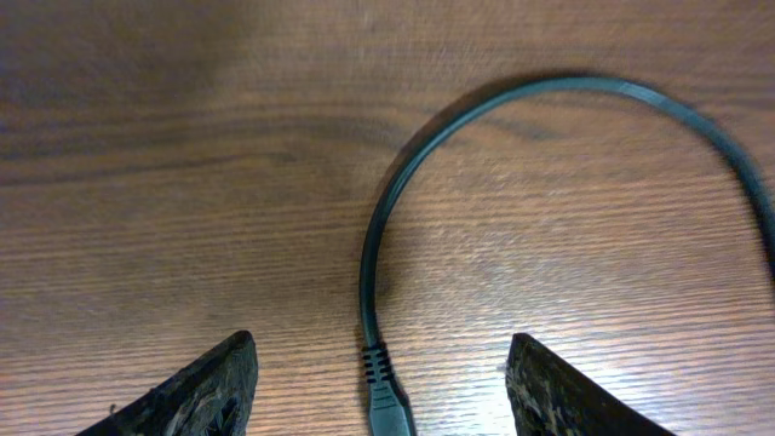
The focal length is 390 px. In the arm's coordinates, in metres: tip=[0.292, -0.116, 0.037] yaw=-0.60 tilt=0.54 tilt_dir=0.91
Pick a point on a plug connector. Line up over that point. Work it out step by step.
Plug connector: pixel (385, 409)
Where the gripper would land: (379, 329)
Error right in the image ~ 0.002 m
Error up in the image ~ -0.028 m
Image right, in the arm's axes = (cos(yaw), sin(yaw)) = (cos(-0.60), sin(-0.60)) = (0.825, -0.565)
Image up, in the arm's axes = (-sin(yaw), cos(yaw)) = (0.565, 0.825)
Move = error right * image right + error up * image up = 0.002 * (0.825, -0.565) + (-0.028) * (0.565, 0.825) = (-0.014, -0.024) m
Target = tip + move = (0.292, -0.116) + (-0.014, -0.024) = (0.278, -0.140) m
Length of the move = sqrt((-0.014)**2 + (-0.024)**2) = 0.028 m
Lined up already (within 0.02 m)? 0.028 >= 0.02, so no
